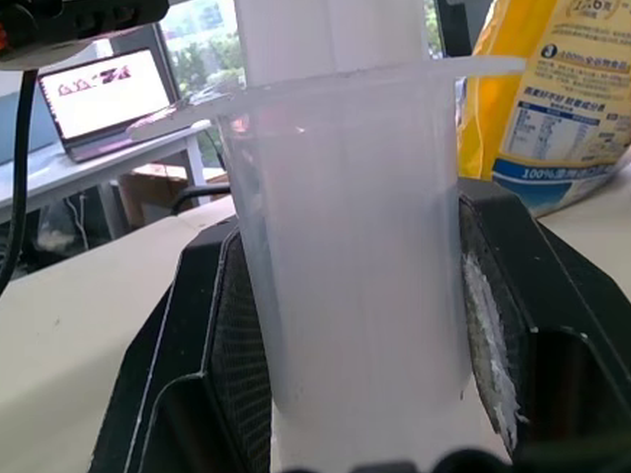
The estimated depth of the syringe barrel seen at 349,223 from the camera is 7 cm.
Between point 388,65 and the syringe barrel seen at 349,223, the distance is 2 cm.
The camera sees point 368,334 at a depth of 8 cm.
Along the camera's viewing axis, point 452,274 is 8 cm out.
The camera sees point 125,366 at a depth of 6 cm.
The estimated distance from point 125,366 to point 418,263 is 4 cm.
